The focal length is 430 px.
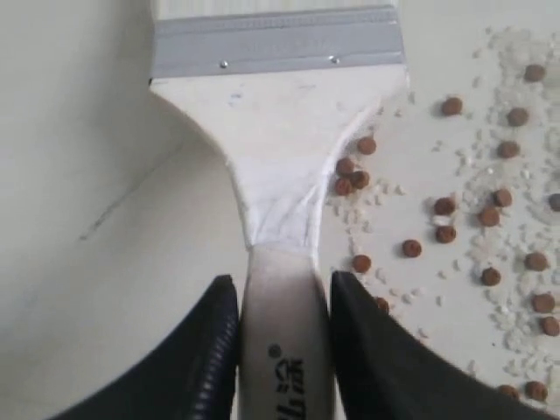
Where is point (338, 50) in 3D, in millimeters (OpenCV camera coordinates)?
(16, -37, 114)

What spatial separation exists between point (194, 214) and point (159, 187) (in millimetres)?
21

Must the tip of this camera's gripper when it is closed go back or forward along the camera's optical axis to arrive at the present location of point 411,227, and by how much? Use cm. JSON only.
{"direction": "forward", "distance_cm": 6.3}

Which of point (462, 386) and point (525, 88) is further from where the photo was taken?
point (525, 88)

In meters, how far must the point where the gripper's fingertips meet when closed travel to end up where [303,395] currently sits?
0.035

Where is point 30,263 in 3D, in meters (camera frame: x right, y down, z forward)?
(-0.116, 0.034, 0.203)

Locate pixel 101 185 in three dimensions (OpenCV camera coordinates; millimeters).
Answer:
(-81, -2, 199)

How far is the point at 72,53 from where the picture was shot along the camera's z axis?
0.203 m

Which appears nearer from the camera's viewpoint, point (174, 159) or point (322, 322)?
point (322, 322)

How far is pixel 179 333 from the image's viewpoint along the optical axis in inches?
3.40

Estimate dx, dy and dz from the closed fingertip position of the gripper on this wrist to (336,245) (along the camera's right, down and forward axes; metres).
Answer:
(0.024, -0.008, 0.067)

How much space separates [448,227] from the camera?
17.9 centimetres

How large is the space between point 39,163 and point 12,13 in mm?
73

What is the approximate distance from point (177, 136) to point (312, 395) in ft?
0.457

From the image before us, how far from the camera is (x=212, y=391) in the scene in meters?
0.078

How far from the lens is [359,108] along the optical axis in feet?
0.362

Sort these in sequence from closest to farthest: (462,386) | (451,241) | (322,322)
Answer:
(462,386) < (322,322) < (451,241)

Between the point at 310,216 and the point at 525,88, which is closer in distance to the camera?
the point at 310,216

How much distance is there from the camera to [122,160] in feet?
0.653

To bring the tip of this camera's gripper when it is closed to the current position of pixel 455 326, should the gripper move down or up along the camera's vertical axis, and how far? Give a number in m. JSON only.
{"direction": "down", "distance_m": 0.025}

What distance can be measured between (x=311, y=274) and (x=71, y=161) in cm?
14.9

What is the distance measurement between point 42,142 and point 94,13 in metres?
0.065

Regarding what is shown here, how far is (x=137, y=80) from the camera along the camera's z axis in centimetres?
20.0

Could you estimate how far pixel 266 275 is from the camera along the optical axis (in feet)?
0.320

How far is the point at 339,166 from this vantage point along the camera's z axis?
185mm

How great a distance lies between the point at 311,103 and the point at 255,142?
0.058 ft

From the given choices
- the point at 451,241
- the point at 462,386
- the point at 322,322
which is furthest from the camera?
the point at 451,241
